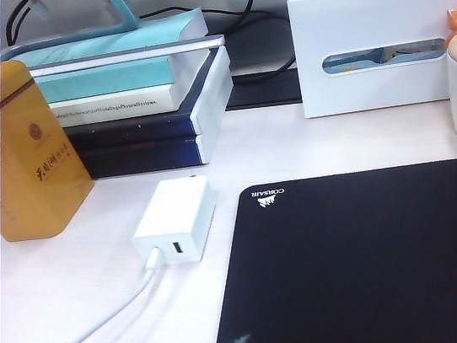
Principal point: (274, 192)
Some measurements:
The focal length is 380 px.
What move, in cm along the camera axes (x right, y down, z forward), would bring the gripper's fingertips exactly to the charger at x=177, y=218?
(-6.4, -1.8, 19.1)
